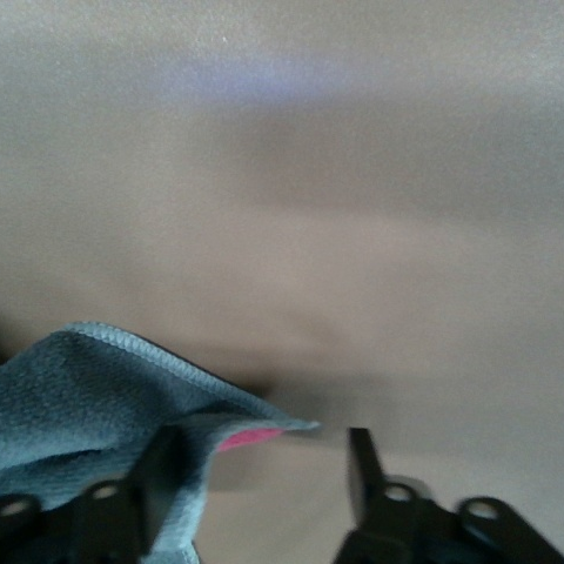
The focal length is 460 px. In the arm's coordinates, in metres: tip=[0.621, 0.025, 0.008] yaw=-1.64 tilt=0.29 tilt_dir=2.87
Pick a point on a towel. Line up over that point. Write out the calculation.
Towel: at (61, 417)
Going straight down, the gripper lands at: (269, 442)
Error right in the picture ~ -0.062 m
Error up in the picture ~ 0.027 m
Picture right, in the arm's axes = (cos(yaw), sin(yaw)) = (cos(-1.64), sin(-1.64)) = (-0.069, -0.998)
Picture up, in the arm's axes = (-sin(yaw), cos(yaw)) = (0.998, -0.069)
Move = error right * picture right + error up * picture up = -0.062 * (-0.069, -0.998) + 0.027 * (0.998, -0.069) = (0.031, 0.060) m
Goal = tip + move = (0.621, 0.025) + (0.031, 0.060) = (0.652, 0.085) m
Length of the move = sqrt(0.031**2 + 0.060**2) = 0.068 m
Lined up to begin with (within 0.02 m)? 0.068 >= 0.02, so no
